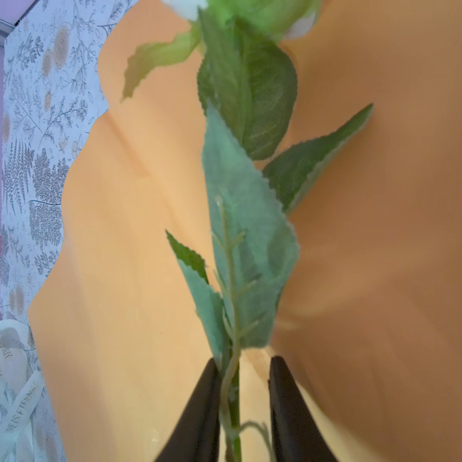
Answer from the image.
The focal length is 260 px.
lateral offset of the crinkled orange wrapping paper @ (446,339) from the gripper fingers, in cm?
6.2 centimeters right
